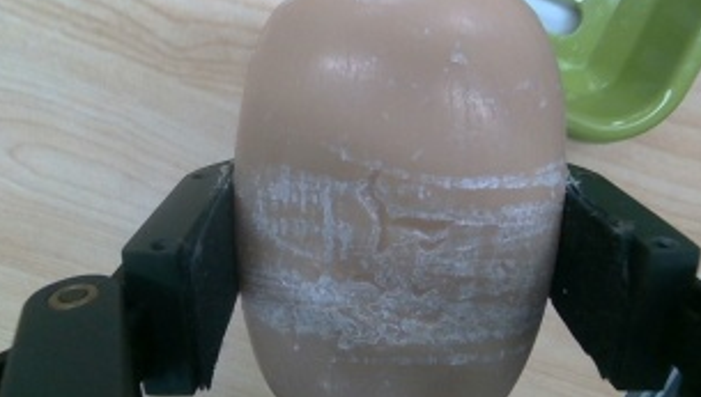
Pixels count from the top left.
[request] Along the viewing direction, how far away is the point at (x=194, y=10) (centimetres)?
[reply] 15.8 centimetres
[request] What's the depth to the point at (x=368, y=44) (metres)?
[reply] 0.069 metres
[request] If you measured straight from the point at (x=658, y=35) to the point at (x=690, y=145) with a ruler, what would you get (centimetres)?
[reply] 5.0 centimetres
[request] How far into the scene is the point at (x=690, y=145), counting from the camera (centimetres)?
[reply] 16.3 centimetres
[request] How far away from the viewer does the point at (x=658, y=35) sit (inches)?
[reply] 5.3 inches
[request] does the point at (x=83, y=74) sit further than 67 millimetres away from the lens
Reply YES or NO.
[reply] YES
